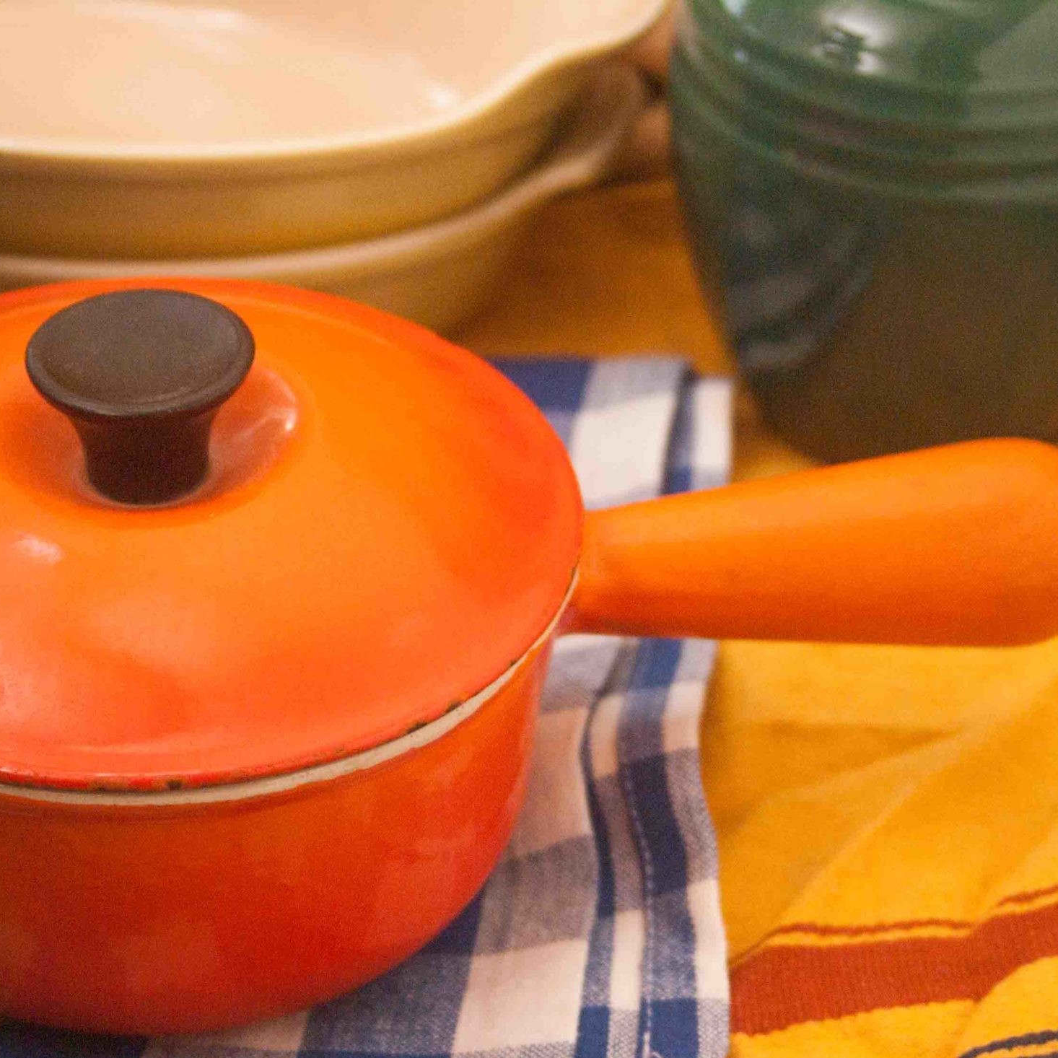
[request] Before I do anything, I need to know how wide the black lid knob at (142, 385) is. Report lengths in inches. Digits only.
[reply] 1.7
